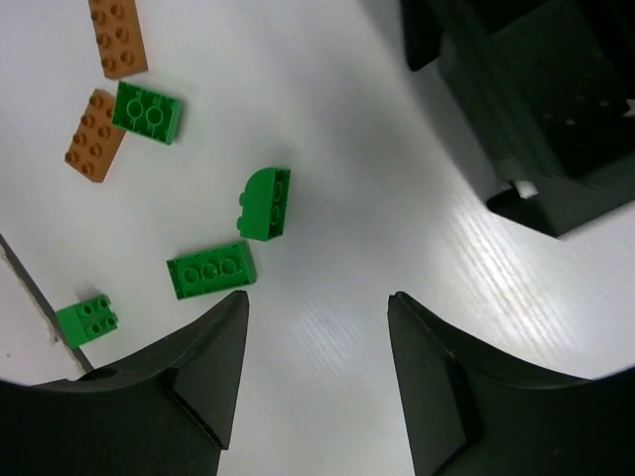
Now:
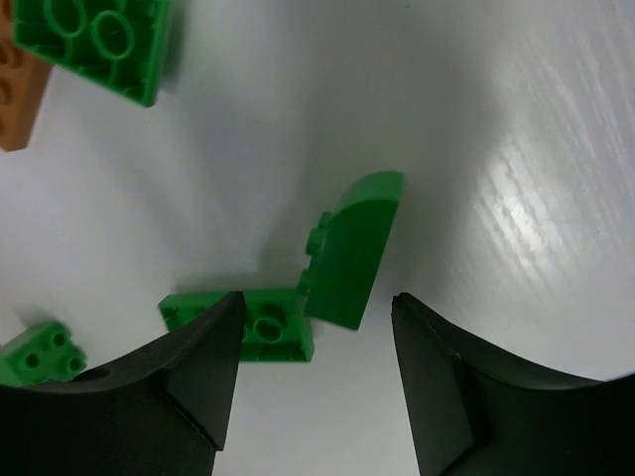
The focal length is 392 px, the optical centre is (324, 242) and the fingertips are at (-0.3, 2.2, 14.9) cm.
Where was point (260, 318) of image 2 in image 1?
[223, 260]
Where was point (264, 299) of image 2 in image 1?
[224, 247]
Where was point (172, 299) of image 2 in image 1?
[173, 257]
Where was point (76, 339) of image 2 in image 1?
[112, 307]
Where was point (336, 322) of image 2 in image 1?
[257, 239]
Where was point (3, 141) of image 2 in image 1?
[93, 177]
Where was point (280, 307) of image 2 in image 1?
[233, 252]
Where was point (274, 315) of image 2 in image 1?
[231, 257]
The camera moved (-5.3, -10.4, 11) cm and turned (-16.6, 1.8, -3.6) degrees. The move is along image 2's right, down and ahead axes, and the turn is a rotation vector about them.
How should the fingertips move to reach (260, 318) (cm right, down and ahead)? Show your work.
Same point in image 1: (223, 260)
Lens distortion: small
With the camera's turn undone = (223, 260) rotated by (16.6, -1.8, 3.6) degrees = (209, 137)
Disparity in y = 137 - 318 = -181 px
Pixels from centre = 137 - 242 = -105 px
Depth = (focal length * move down - pixels from centre * move ahead) / disparity = (392 * (-10.4) - (-105) * 11) / (-181) = (-4076.8 - (-1155)) / (-181) = -2921.8 / (-181) = 16.1 cm
Right of the camera = (x - centre x) * depth / focal length = (260 - 324) * 16.1 / 392 = -2.6 cm
Down from the camera = (y - centre y) * depth / focal length = (318 - 242) * 16.1 / 392 = 3.1 cm
Offset = (right, down, depth) - fingertips = (-2.6, 3.1, 16.1) - (-0.3, 2.2, 14.9) = (-2.3, 0.9, 1.2) cm
If I closed now, would that point be between the fingertips? maybe
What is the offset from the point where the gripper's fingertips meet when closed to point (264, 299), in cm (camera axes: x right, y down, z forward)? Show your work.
Same point in image 1: (224, 247)
Lens distortion: small
With the camera's turn undone = (224, 247) rotated by (16.6, -1.8, 3.6) degrees = (210, 123)
Disparity in y = 123 - 299 = -176 px
Pixels from centre = 123 - 242 = -119 px
Depth = (focal length * move down - pixels from centre * move ahead) / disparity = (392 * (-10.4) - (-119) * 11) / (-176) = (-4076.8 - (-1309)) / (-176) = -2767.8 / (-176) = 15.7 cm
Right of the camera = (x - centre x) * depth / focal length = (264 - 324) * 15.7 / 392 = -2.4 cm
Down from the camera = (y - centre y) * depth / focal length = (299 - 242) * 15.7 / 392 = 2.3 cm
Offset = (right, down, depth) - fingertips = (-2.4, 2.3, 15.7) - (-0.3, 2.2, 14.9) = (-2.1, 0.1, 0.8) cm
If I closed now, would that point be between the fingertips? maybe
